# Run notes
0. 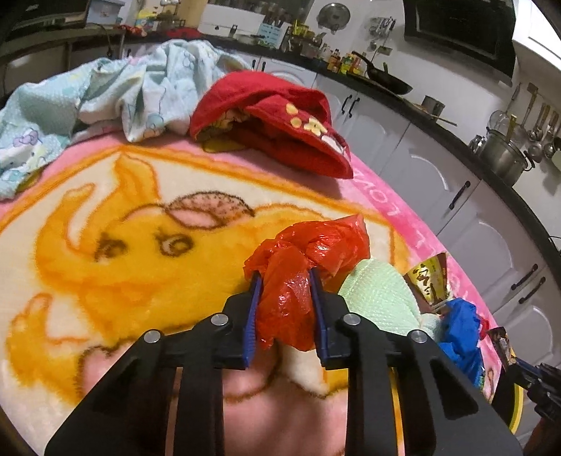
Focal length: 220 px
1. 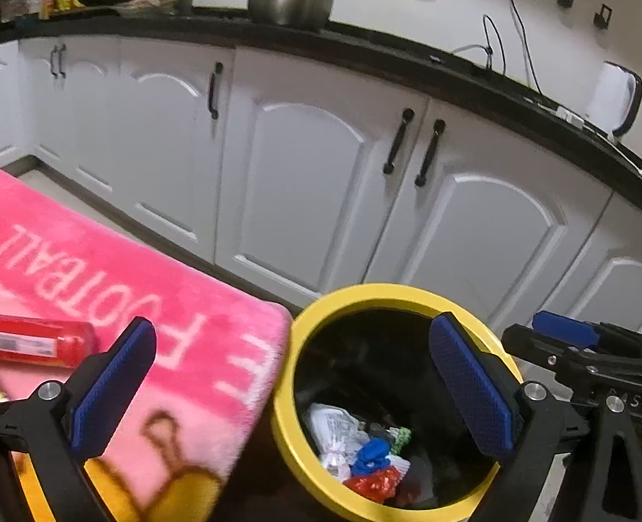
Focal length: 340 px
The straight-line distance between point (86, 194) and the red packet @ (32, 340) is 1.279 m.
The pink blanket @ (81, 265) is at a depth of 0.238 m.
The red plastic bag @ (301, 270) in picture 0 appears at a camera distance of 0.104 m.
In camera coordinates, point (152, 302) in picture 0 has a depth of 0.123 m.
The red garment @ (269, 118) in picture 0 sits 0.242 m from the camera.
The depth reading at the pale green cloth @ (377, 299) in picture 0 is 0.144 m.
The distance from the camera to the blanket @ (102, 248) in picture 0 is 0.130 m.
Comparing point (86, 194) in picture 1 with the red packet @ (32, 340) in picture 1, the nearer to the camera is the red packet @ (32, 340) in picture 1.
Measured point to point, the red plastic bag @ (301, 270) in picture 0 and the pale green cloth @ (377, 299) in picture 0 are 0.078 m apart.
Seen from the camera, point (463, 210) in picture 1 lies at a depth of 0.575 m.
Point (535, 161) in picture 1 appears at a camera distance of 0.475 m.
